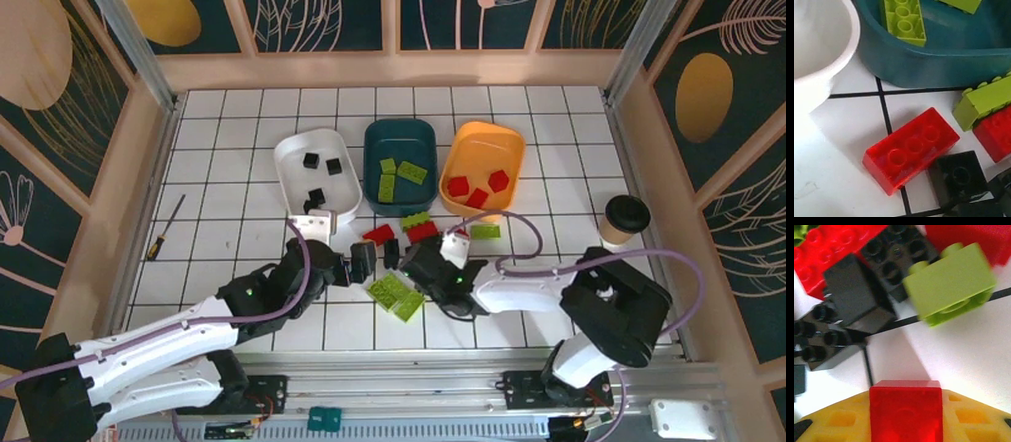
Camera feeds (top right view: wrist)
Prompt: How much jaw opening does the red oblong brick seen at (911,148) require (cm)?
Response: Roughly 3.3 cm

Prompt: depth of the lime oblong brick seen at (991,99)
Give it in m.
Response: Roughly 0.290 m

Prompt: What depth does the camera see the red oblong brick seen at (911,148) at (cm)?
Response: Roughly 26.1 cm

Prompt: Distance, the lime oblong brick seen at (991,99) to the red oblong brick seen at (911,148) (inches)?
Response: Roughly 3.0 in

